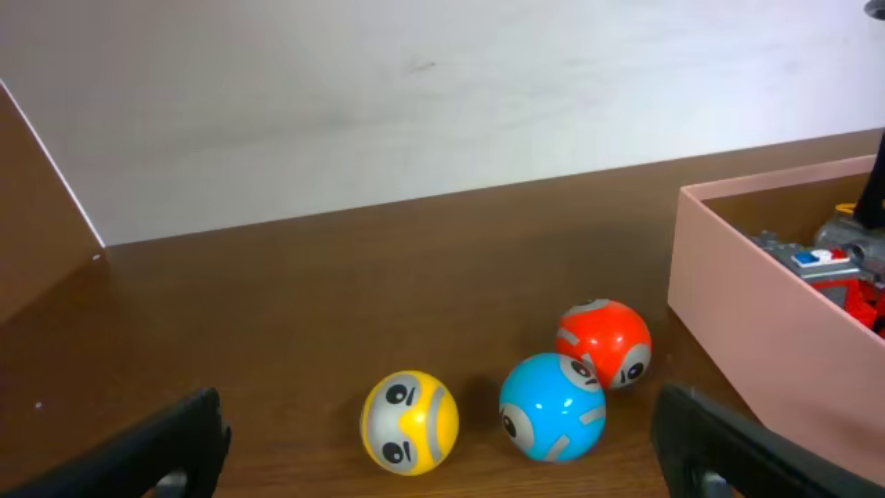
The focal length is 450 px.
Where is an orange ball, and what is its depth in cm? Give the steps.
Position in the image: (603, 336)
Opposite edges: (569, 309), (645, 370)
Apparent span = √((645 − 569)² + (370 − 309)²) = 97 px
Real span ≈ 5.8 cm
Depth = focal length × real span / apparent span = 450 × 5.8 / 97 = 26.9 cm
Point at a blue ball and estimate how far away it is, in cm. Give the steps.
Position in the image: (551, 408)
Opposite edges: (552, 353), (552, 461)
Apparent span = 461 − 353 = 108 px
Real span ≈ 5.7 cm
Depth = focal length × real span / apparent span = 450 × 5.7 / 108 = 23.8 cm
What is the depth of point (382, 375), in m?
0.344
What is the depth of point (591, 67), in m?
0.548
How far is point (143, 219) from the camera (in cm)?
66.5
